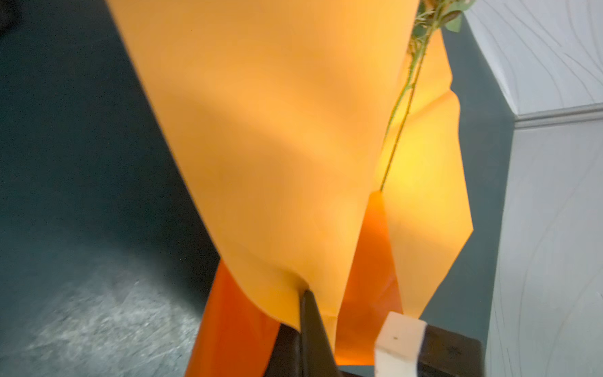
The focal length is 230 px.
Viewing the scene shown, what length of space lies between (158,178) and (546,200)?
0.811 m

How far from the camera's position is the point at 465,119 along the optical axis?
1.403ft

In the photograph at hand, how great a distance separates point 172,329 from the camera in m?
0.163

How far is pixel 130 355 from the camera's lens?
5.92 inches

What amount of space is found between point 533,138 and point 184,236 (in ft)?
2.789

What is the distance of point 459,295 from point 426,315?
0.117 metres

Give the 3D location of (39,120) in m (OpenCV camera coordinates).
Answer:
(-0.141, -0.034, 0.119)

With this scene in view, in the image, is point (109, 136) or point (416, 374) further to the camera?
point (109, 136)

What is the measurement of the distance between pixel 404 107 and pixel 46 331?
371 mm

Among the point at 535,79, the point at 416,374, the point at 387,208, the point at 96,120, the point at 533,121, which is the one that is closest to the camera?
the point at 416,374

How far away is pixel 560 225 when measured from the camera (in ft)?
1.772

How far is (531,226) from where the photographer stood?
1.887ft

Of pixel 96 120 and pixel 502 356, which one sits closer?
pixel 96 120

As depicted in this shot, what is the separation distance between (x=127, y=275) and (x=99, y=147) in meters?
0.076

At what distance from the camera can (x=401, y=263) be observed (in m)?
0.323

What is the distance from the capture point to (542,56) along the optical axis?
0.457 m

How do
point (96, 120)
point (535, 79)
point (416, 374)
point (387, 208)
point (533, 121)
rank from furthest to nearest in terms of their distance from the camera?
1. point (533, 121)
2. point (535, 79)
3. point (387, 208)
4. point (96, 120)
5. point (416, 374)

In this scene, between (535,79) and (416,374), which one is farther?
(535,79)

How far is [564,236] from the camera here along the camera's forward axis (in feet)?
1.748

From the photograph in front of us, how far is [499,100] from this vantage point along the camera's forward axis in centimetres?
53.9

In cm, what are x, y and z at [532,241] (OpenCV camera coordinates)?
(55.9, 11.9, 56.7)

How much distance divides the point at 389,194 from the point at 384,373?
0.207 metres

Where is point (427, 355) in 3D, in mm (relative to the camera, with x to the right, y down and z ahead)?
(59, 73, 112)
